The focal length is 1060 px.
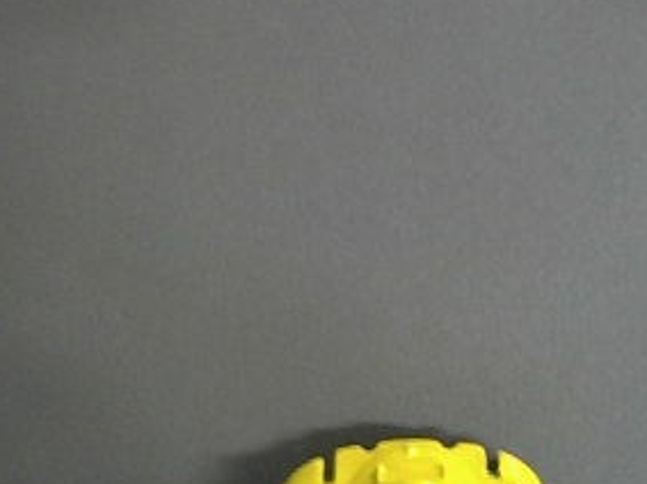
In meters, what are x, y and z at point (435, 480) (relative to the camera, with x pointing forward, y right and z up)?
(0.148, 0.016, -0.034)

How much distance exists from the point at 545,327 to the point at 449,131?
3.5cm

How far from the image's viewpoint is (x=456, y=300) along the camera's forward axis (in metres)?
0.168

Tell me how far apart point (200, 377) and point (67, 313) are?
0.077 feet

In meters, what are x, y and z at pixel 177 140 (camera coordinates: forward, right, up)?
(0.168, -0.023, 0.016)

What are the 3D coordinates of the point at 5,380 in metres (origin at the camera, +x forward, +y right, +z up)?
(0.170, -0.051, -0.022)

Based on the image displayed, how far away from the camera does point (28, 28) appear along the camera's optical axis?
16.8 cm

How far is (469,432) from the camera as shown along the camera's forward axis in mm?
168

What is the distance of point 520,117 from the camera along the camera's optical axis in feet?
0.546

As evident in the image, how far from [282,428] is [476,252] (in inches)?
1.65

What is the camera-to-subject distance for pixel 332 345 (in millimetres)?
168

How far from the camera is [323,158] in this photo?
167 millimetres

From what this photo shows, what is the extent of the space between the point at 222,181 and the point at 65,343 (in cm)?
3.6

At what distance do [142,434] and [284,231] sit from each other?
0.131 ft

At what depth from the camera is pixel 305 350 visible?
0.168 meters

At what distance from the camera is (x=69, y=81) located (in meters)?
0.168

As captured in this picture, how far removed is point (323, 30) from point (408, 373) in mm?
56

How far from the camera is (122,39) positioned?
0.550 feet
